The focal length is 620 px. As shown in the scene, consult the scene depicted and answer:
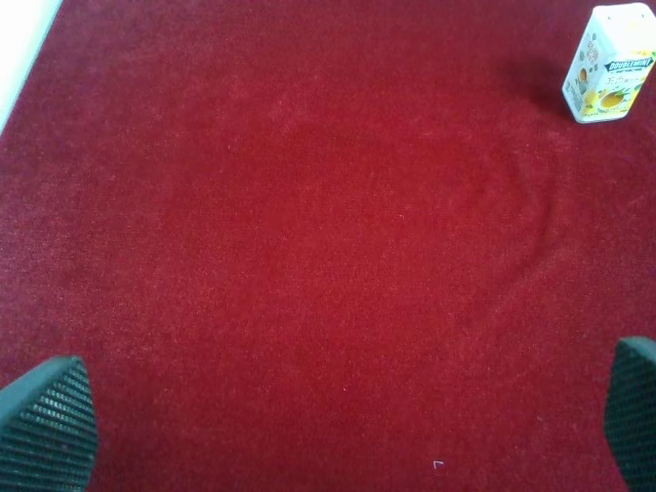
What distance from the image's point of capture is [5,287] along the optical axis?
0.407 m

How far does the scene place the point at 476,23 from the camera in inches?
21.96

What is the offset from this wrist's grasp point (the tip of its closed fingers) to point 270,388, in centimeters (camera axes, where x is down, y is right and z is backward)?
(5.6, -4.0, -25.2)

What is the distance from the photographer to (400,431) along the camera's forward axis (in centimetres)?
35.9

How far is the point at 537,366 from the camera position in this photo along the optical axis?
1.252 feet

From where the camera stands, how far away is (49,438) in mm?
103

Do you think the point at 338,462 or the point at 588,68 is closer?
the point at 338,462

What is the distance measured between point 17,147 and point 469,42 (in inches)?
14.76

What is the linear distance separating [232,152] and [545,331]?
0.256m

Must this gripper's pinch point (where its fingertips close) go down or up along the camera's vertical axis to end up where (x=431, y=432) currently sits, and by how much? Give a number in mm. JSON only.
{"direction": "down", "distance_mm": 78}

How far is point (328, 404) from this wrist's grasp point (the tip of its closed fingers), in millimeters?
255

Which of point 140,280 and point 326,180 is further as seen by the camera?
point 326,180

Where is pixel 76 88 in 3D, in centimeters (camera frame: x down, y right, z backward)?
(-12.7, -20.4, -50.5)

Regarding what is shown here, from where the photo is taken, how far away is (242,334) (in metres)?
0.391

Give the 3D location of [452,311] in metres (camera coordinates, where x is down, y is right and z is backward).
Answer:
(0.041, 0.078, -0.402)

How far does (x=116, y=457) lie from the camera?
1.149ft

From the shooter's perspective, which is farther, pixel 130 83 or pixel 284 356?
pixel 130 83

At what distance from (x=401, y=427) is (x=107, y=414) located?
16.9 centimetres

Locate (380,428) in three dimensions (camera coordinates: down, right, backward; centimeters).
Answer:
(10.4, 2.8, -35.9)

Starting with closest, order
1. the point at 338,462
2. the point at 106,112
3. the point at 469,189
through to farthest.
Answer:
the point at 338,462, the point at 469,189, the point at 106,112

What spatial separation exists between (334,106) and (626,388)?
0.415 meters

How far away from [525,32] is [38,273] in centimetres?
43.8

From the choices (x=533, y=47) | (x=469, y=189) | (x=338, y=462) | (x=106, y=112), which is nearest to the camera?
(x=338, y=462)

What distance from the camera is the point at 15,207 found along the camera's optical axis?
442 millimetres

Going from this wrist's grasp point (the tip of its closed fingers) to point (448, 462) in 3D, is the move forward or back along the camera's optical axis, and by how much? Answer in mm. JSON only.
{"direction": "forward", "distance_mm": 230}

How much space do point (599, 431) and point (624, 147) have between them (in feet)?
0.748

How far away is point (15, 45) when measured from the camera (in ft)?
1.697
